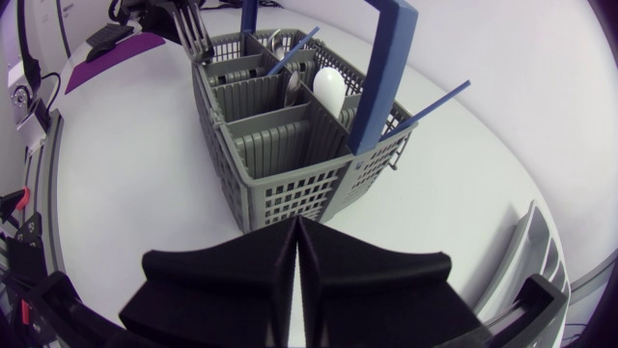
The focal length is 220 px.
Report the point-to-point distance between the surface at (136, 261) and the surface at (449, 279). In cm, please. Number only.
35.6

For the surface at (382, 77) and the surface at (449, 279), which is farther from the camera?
surface at (449, 279)

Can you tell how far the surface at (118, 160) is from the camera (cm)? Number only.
23.1

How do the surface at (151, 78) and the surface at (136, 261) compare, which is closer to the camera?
surface at (136, 261)

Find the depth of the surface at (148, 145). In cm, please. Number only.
25.6

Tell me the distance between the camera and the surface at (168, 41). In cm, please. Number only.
49.0

